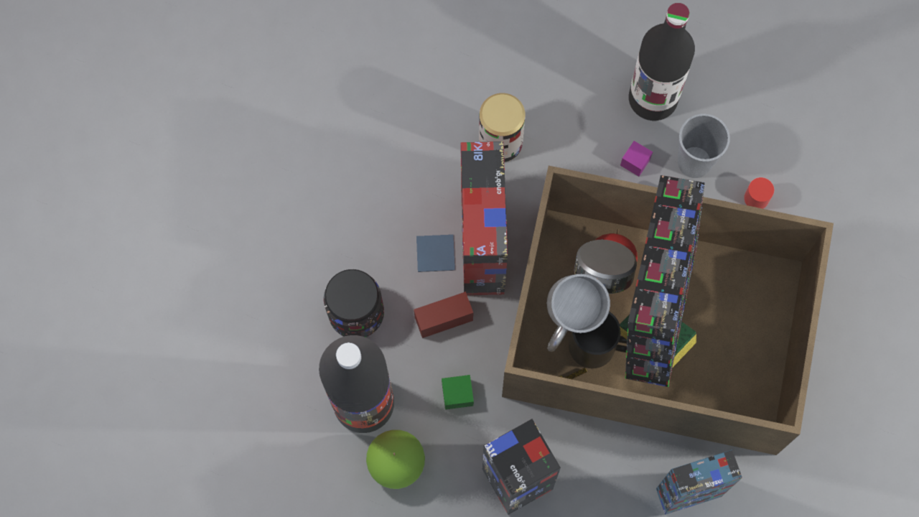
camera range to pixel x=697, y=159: 2.3 m
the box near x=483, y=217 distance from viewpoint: 2.2 m
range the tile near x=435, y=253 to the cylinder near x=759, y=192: 0.5 m
